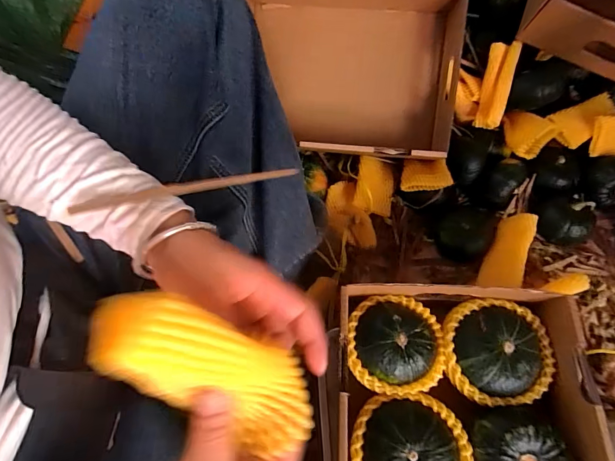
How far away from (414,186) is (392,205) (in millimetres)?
62

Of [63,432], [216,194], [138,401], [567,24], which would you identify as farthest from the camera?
[567,24]

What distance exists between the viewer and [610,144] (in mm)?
595

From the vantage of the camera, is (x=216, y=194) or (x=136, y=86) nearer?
(x=136, y=86)

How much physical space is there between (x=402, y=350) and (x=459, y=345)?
0.07 metres

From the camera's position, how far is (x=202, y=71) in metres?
0.34

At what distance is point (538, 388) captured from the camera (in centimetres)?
38.9

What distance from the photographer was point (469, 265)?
58.4cm

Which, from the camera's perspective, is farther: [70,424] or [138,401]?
[138,401]

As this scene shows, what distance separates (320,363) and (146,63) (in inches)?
11.69

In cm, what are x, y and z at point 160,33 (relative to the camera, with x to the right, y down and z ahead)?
(-13.0, -17.6, 31.7)

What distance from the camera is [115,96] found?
1.061ft

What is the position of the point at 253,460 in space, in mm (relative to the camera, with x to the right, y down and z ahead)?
(-33, 139, 216)

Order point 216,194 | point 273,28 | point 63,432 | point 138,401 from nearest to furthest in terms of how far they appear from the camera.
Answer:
1. point 63,432
2. point 138,401
3. point 216,194
4. point 273,28

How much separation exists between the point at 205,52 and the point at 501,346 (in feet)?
1.41

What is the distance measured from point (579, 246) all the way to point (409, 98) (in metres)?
0.38

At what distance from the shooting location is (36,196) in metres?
0.26

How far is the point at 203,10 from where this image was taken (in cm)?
32.4

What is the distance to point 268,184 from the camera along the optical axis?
1.375 feet

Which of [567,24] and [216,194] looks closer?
[216,194]

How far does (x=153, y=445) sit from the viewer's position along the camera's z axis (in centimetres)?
33.0

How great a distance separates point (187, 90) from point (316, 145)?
255 millimetres

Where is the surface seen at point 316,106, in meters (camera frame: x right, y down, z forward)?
(0.015, -0.222, 0.636)
